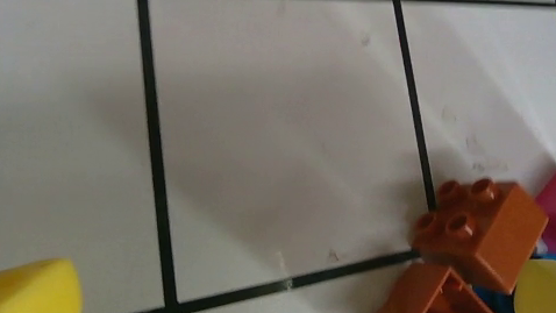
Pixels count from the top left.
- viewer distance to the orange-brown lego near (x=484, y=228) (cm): 14.6
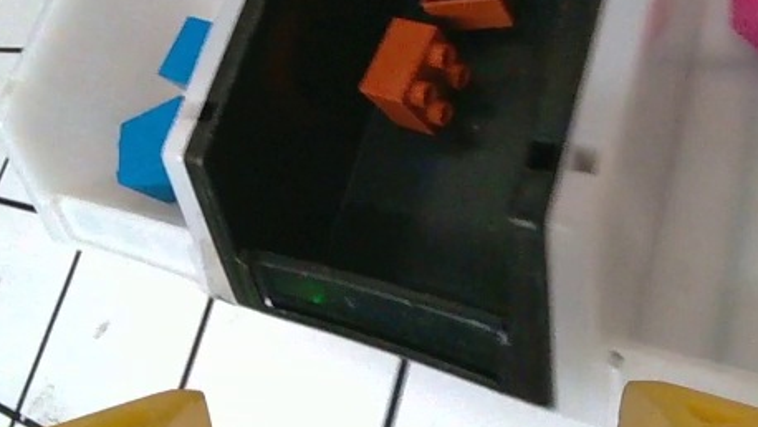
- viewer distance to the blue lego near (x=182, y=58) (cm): 29.9
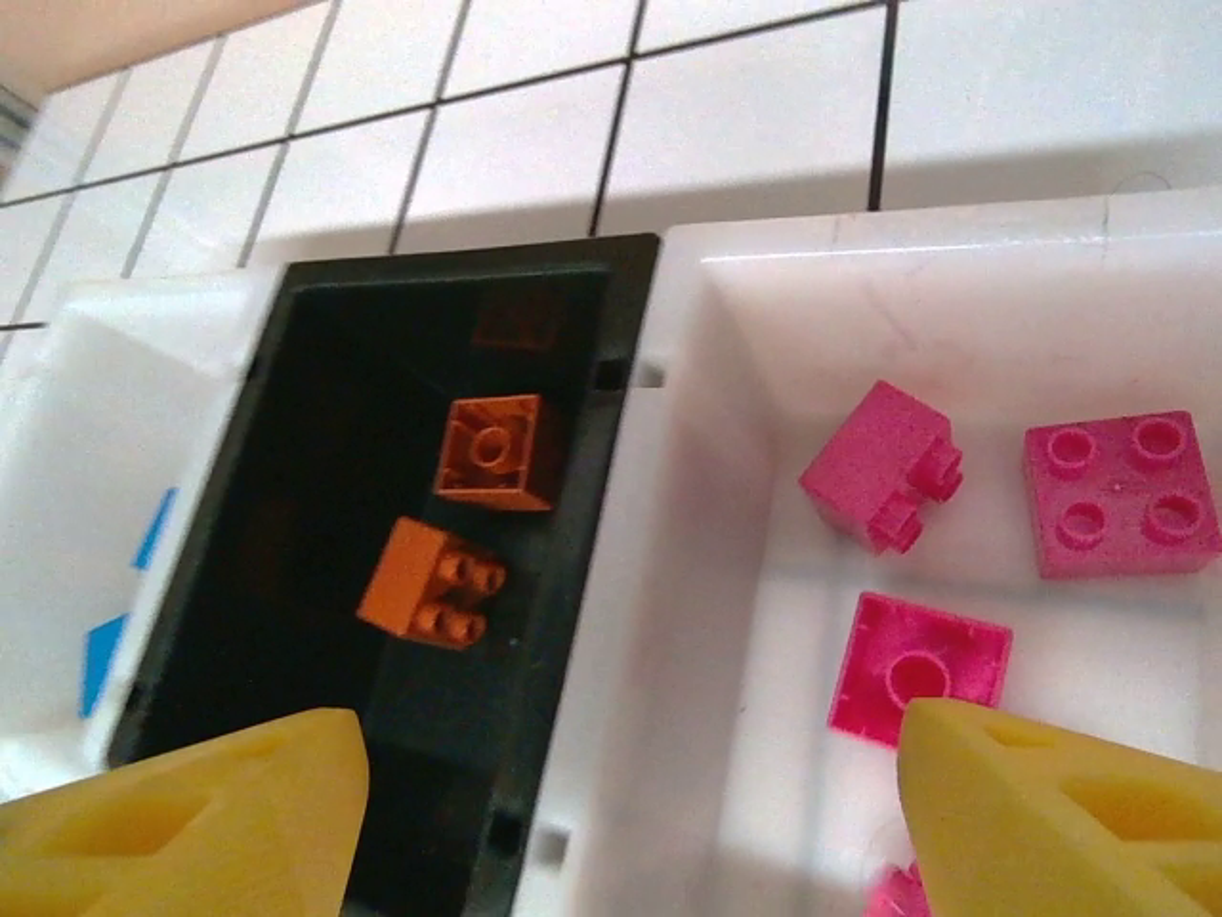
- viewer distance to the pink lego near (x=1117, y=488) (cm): 15.9
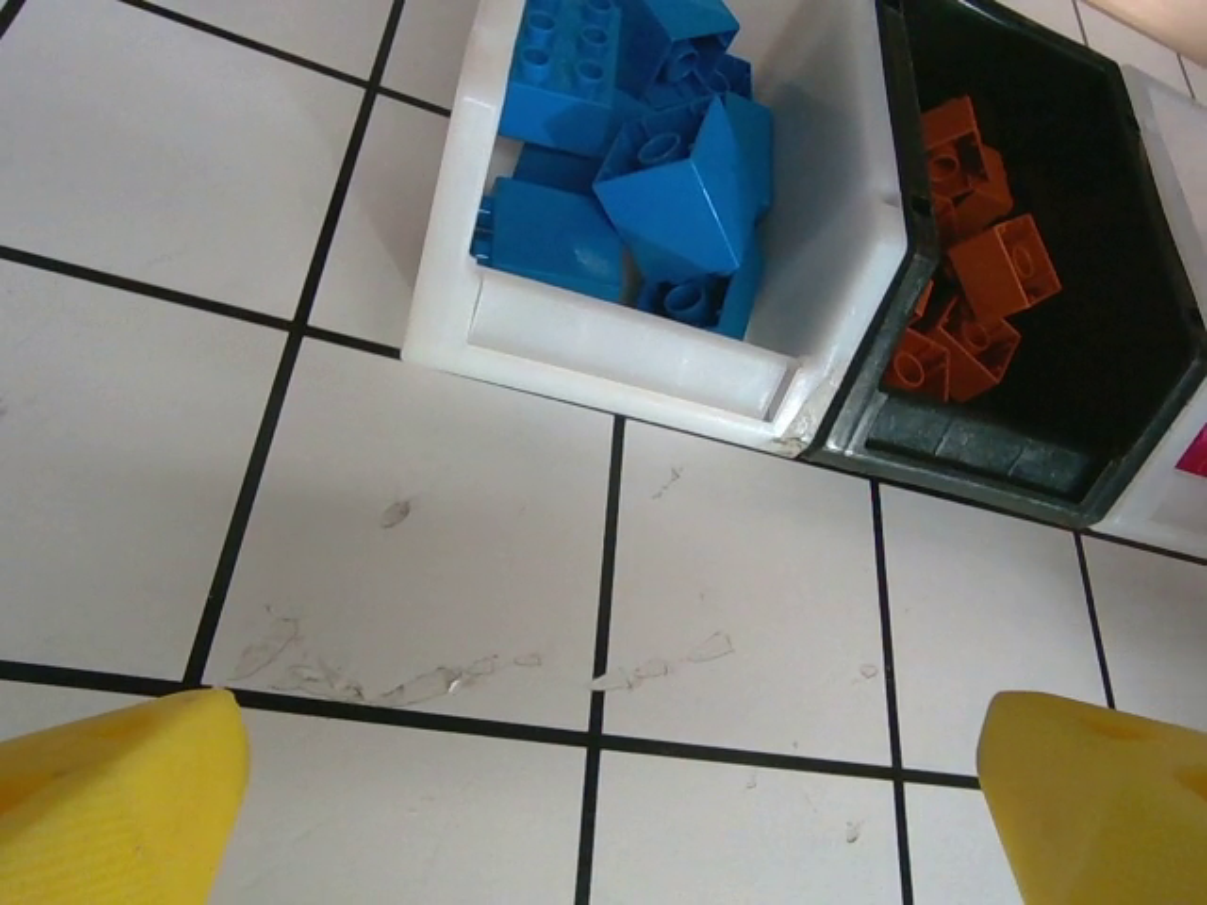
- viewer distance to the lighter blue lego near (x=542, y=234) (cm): 21.3
